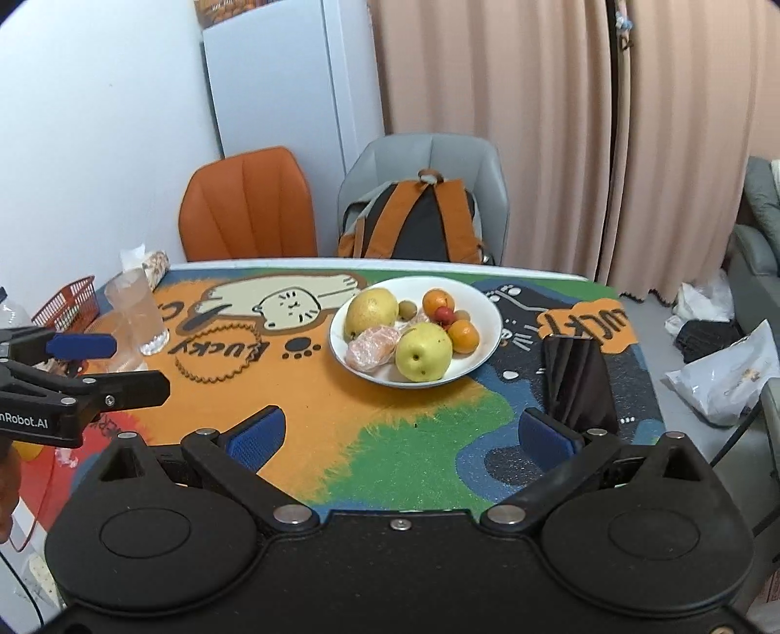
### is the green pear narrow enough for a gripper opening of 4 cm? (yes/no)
No

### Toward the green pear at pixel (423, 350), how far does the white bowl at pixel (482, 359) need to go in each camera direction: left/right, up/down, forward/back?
Left by 6.3 cm, up by 1.0 cm and back by 1.3 cm

